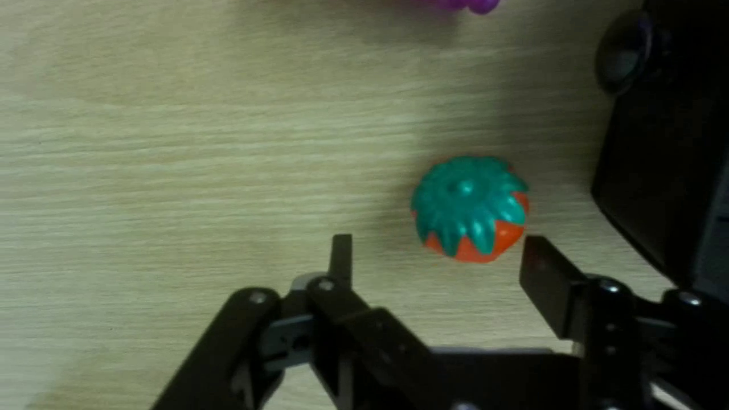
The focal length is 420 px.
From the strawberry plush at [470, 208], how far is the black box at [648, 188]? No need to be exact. 6 cm
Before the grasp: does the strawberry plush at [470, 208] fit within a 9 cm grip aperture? yes
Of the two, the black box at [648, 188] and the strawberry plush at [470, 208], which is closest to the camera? the black box
